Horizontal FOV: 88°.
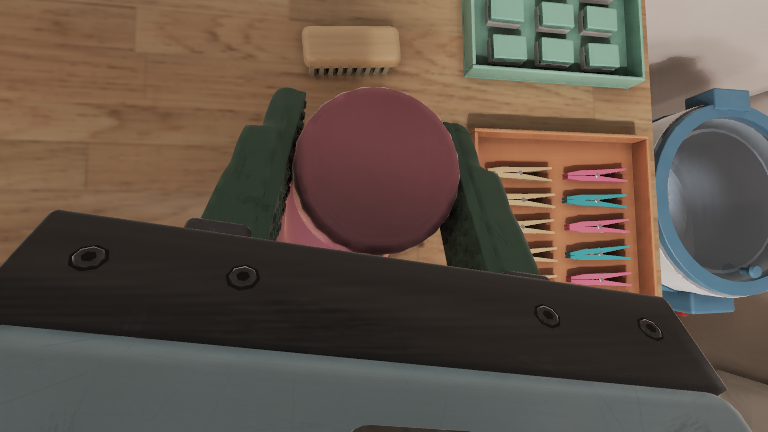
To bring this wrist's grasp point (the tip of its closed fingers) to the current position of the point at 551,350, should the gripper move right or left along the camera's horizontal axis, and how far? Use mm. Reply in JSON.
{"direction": "right", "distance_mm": 31}

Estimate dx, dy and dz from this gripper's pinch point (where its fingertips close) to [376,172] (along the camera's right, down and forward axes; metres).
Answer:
(0.003, 0.020, -0.037)

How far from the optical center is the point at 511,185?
415 mm

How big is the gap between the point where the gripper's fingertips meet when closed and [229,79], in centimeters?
28.0

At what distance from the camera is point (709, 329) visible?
1.248 m

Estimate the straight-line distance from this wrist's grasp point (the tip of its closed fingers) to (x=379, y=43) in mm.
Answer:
250

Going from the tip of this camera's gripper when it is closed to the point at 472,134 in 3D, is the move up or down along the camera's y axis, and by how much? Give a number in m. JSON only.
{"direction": "up", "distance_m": 0.049}

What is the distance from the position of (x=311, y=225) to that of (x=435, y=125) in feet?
0.155

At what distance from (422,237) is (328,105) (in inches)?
1.79

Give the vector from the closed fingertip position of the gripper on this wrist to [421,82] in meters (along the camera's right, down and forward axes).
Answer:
(0.043, -0.105, 0.259)

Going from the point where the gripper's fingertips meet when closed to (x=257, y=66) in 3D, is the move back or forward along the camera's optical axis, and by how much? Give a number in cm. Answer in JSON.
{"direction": "forward", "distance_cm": 22.9}

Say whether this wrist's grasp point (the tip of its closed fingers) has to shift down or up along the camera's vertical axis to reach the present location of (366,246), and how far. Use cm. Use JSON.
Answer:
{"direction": "down", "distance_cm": 4.1}

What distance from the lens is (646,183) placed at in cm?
42.5

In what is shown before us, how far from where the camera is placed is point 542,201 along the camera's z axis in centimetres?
42.0

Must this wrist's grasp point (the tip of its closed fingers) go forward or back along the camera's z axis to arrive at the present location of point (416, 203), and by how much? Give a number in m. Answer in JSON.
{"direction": "back", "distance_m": 0.035}

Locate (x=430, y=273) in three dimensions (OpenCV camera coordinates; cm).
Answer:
(0.8, 1.0, 6.9)

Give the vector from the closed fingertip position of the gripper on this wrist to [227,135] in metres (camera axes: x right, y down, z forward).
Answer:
(-0.140, -0.042, 0.219)

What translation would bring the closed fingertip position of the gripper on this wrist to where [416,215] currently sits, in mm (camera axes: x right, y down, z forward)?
(14, 32, -36)

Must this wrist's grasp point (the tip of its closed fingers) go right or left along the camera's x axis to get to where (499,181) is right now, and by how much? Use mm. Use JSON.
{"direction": "right", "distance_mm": 41}

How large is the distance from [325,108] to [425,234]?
0.045 metres
